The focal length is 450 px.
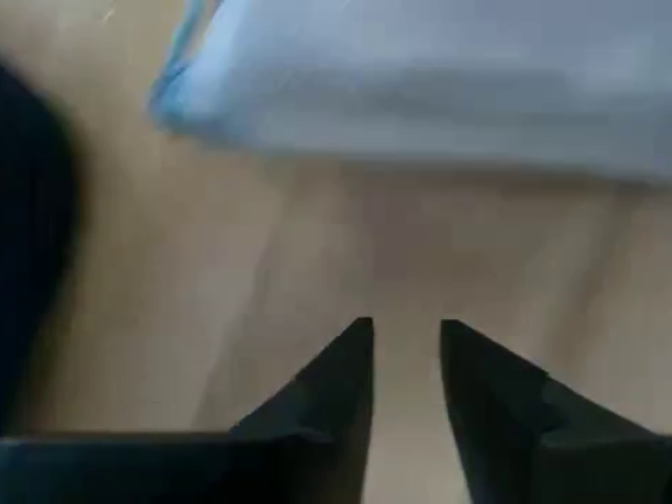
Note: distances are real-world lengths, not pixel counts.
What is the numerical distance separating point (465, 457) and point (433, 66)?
0.103 m

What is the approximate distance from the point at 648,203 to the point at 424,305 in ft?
0.228

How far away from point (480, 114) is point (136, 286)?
118 millimetres

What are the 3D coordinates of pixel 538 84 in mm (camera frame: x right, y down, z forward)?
(57, -47, 125)

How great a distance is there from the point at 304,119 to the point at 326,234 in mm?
35

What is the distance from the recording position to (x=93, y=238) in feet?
0.490

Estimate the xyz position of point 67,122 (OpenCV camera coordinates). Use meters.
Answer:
(-0.085, -0.041, 0.150)

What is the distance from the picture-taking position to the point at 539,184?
12.6cm

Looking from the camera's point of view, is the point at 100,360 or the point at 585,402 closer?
the point at 585,402

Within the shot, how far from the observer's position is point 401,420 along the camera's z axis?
0.135 m

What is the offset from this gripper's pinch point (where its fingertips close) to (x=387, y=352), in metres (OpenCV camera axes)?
(-0.002, 0.010, 0.027)

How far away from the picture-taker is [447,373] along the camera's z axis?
0.300 ft

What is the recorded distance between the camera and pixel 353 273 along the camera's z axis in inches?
5.34

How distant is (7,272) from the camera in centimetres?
14.6

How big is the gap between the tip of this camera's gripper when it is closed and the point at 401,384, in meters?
0.033

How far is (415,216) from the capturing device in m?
0.132

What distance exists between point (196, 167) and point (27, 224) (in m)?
0.058

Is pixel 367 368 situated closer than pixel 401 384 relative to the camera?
Yes

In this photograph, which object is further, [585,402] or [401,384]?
[401,384]

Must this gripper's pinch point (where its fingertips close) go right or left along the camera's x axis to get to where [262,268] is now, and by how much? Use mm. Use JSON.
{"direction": "left", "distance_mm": 40}

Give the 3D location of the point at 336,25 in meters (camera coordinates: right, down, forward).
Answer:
(0.000, -0.066, 0.133)

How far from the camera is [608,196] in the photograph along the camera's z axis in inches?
4.84

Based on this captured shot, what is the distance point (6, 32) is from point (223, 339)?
0.393 feet

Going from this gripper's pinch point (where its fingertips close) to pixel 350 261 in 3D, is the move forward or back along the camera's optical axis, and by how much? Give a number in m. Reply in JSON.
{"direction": "forward", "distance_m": 0.027}

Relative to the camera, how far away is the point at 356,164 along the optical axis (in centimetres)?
13.4
